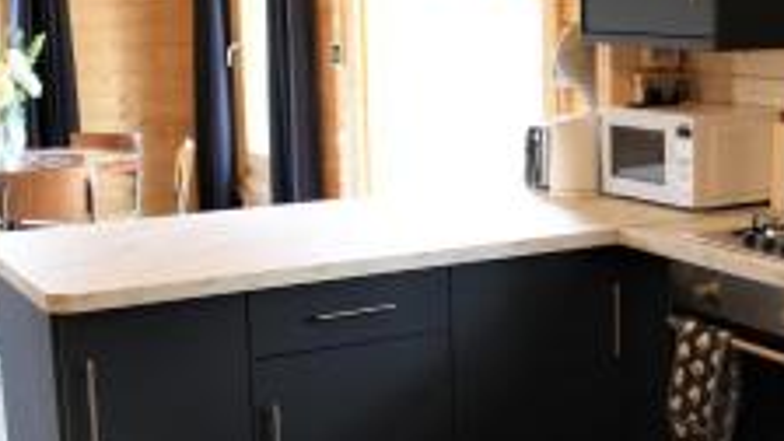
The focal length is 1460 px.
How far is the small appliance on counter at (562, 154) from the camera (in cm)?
398.4
